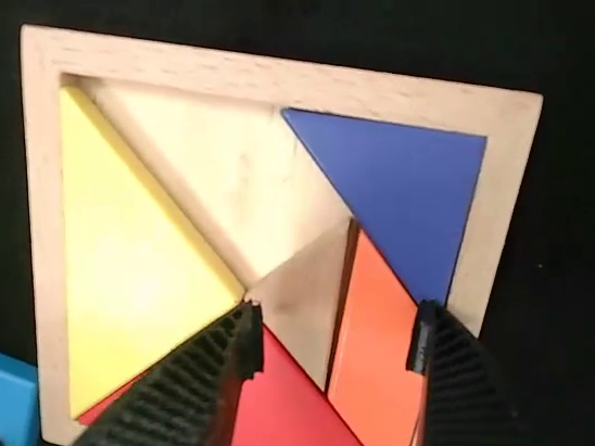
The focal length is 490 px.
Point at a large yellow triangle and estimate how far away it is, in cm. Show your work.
Pixel: (131, 272)
Endpoints: (66, 253), (211, 248)
Apparent span = √((211 − 66)² + (253 − 248)²) = 145 px
Physical span ≈ 4.1 cm
Depth = focal length × physical span / apparent span = 490 × 4.1 / 145 = 13.9 cm
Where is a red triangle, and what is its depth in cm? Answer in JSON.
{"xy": [285, 418], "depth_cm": 14.0}
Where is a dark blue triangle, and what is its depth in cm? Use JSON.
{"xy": [404, 185], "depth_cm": 11.7}
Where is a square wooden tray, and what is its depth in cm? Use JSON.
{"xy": [285, 77], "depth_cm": 11.7}
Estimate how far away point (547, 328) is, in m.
0.128
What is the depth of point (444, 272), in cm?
12.0
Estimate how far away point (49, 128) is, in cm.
12.7
